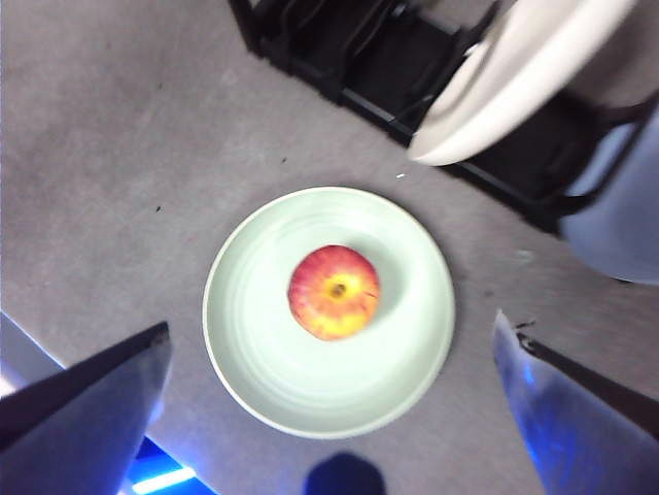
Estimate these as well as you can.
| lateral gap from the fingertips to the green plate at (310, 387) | Left 21mm |
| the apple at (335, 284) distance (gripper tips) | 197mm |
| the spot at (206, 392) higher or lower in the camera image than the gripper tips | Lower |
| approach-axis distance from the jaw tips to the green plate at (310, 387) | 194mm |
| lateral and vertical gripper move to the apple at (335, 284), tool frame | Left 1mm, then down 73mm |
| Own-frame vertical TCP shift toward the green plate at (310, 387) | Down |
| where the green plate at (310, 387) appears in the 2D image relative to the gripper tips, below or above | Below |
